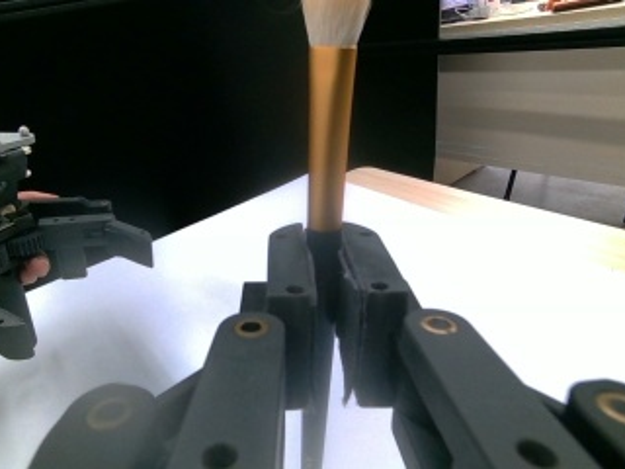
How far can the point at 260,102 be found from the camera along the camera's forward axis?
1373 millimetres

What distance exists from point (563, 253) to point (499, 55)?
1.31 metres

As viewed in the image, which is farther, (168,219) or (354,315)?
(168,219)

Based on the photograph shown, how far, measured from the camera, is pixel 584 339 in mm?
284

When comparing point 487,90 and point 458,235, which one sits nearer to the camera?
point 458,235

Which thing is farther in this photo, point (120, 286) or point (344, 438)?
point (120, 286)

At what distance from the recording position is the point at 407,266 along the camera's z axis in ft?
1.26

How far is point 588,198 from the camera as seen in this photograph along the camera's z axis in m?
1.77

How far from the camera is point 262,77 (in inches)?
53.43

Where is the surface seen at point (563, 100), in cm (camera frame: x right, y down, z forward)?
(77.3, -41.4, 136.2)

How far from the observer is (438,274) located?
36.9cm

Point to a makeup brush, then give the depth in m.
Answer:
(329, 147), 0.088 m

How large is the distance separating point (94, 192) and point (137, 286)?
818 millimetres

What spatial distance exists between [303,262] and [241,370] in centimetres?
3.3

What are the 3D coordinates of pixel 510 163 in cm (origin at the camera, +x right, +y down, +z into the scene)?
(71.2, -25.7, 158.0)

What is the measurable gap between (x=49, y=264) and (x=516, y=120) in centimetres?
155.4

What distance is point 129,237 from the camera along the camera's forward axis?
276 mm

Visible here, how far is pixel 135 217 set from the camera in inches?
47.59
